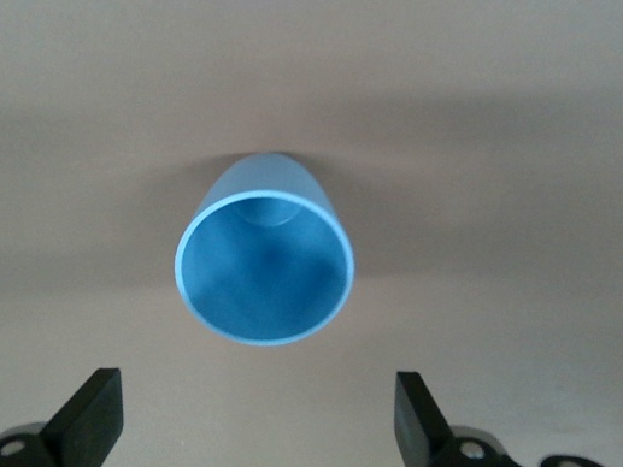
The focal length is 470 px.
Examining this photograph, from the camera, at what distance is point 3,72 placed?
254mm

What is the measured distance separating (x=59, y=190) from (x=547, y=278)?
1.113 ft

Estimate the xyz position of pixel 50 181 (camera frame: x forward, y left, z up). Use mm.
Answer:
(284, 164, 33)

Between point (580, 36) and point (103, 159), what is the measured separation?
0.293 metres

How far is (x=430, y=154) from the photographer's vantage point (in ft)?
0.966

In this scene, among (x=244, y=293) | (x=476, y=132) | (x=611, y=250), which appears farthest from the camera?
(x=611, y=250)

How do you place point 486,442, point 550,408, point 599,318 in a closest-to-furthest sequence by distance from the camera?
point 486,442, point 599,318, point 550,408

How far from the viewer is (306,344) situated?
0.353 meters

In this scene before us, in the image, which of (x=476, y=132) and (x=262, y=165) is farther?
(x=476, y=132)

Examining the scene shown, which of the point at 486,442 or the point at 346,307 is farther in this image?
the point at 346,307

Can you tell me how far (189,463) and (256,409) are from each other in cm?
8.5

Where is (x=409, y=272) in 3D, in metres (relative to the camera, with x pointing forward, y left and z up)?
(0.332, -0.068, -0.027)

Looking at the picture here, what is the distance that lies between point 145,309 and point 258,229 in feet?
0.349

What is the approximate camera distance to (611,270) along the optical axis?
0.343 m

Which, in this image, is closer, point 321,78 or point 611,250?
point 321,78

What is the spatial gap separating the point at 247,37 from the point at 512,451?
40.5 cm

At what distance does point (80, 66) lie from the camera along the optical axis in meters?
0.256

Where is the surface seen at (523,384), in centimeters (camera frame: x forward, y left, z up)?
(38.7, -17.1, -12.2)

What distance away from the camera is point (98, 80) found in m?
0.260

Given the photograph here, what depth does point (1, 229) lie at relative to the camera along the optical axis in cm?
29.5

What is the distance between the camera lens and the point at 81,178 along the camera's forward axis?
0.284m

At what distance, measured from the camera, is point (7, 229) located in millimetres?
296

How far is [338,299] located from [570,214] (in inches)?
7.89
